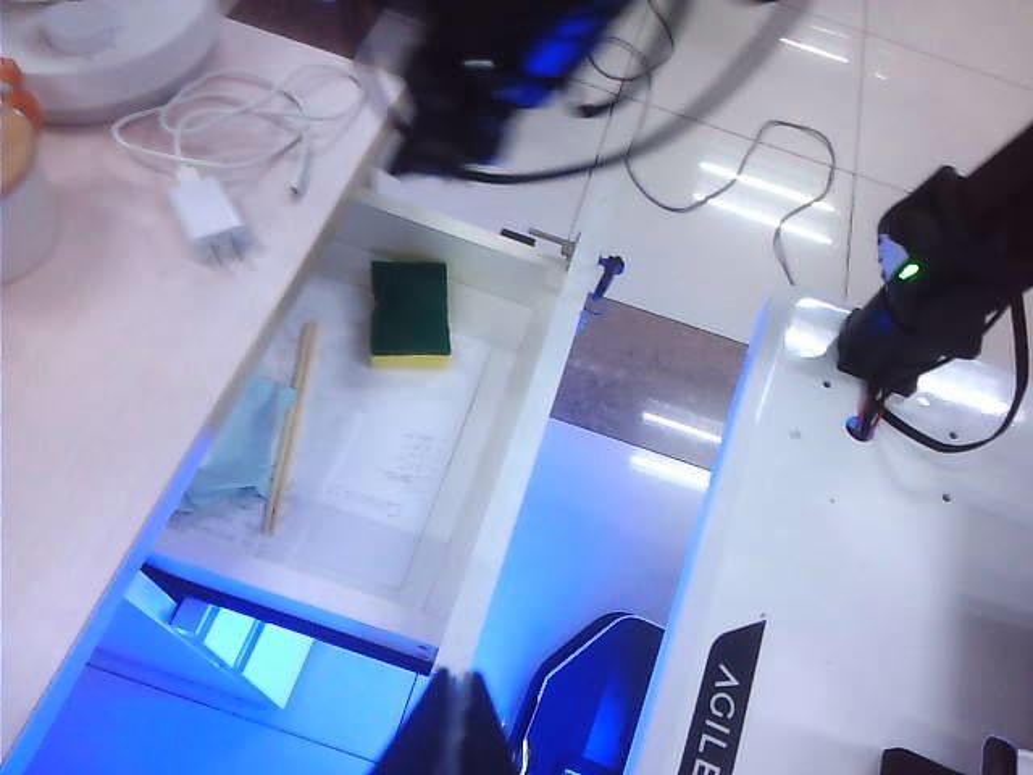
Input: From the camera's point of view, which is nearer: the white charger or the wooden stick?
a. the white charger
b. the wooden stick
Output: a.
Input: How wide does the hand have to open to take the cleaning sponge?
a. 3.3 centimeters
b. 7.0 centimeters
Output: b.
Input: Ranking the cleaning sponge and the blue cloth by distance from the camera, which comes out farther?
a. the blue cloth
b. the cleaning sponge
Output: b.
